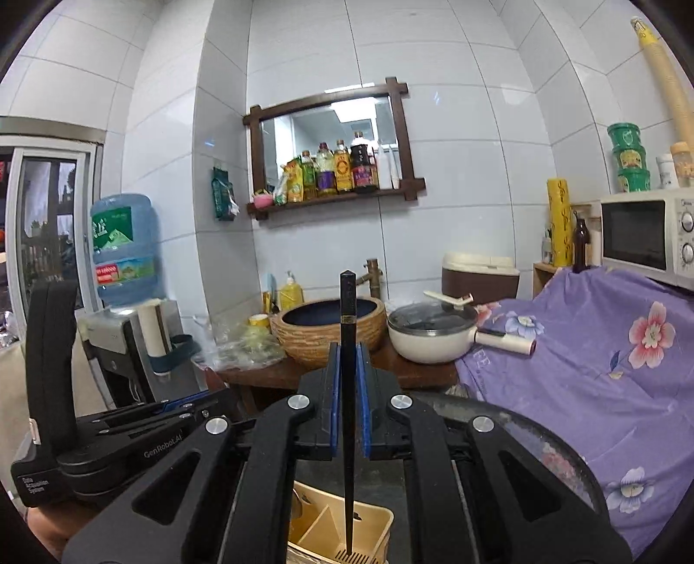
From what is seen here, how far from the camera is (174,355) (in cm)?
71.0

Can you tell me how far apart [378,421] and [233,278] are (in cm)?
105.3

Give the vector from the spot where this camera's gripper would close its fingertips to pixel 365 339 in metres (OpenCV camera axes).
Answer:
(0.053, 0.141, 0.658)

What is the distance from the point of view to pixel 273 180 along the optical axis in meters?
1.149

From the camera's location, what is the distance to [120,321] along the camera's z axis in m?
0.602

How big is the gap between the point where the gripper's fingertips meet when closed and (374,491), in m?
0.366

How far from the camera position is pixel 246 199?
1.135m

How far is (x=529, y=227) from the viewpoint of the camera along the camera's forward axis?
38.45 inches

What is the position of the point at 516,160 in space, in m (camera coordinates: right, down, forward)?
(0.763, -0.537, 0.933)

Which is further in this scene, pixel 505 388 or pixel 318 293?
pixel 318 293

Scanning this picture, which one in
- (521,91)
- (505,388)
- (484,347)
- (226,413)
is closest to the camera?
(226,413)

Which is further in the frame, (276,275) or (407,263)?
(276,275)

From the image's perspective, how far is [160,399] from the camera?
689 millimetres

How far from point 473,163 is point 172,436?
1.229 m

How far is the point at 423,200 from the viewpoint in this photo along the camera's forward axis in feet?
3.435

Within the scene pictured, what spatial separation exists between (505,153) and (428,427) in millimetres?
1265

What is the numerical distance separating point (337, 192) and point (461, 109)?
69.8 cm

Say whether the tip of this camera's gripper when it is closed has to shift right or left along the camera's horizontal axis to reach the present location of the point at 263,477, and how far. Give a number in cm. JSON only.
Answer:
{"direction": "left", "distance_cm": 1.9}

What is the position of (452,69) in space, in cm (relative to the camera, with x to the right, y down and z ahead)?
(50.1, -99.5, 89.6)

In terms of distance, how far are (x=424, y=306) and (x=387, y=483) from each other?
596 millimetres

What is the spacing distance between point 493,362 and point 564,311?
0.345 m

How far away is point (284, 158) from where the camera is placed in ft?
3.685

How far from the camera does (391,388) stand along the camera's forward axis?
87 mm

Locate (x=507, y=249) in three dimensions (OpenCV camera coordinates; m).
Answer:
(0.706, -0.134, 1.015)

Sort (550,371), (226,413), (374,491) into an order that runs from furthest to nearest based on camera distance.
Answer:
(550,371), (374,491), (226,413)

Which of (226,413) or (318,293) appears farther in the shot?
(318,293)

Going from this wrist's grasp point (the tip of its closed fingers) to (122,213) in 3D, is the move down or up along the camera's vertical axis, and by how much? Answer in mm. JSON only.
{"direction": "up", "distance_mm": 256}
